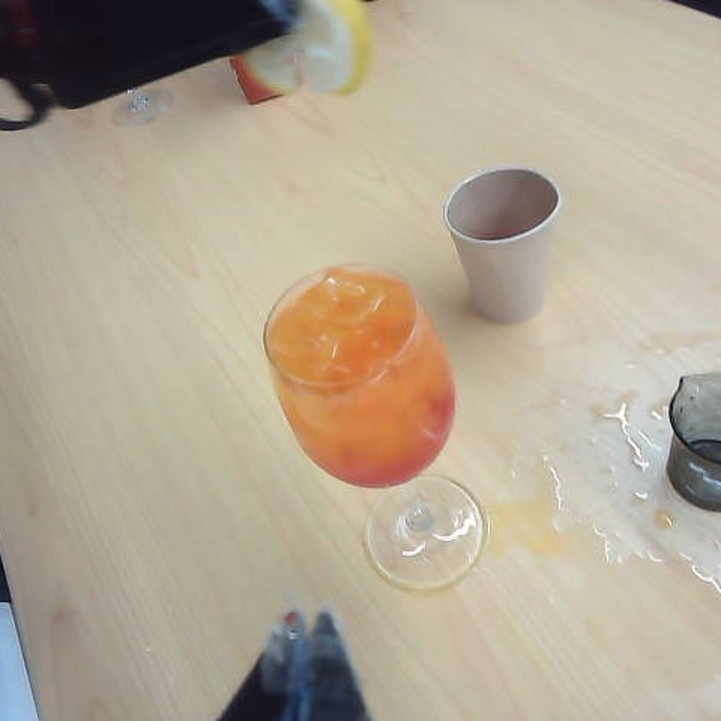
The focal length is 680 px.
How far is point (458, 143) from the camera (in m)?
0.662
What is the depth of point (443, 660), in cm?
37.6
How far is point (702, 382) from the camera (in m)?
0.379
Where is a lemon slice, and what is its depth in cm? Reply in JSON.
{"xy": [323, 45], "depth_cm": 22.9}
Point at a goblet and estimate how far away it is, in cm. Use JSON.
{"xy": [362, 377], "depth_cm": 25.4}
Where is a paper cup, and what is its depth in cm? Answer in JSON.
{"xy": [502, 242], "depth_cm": 43.2}
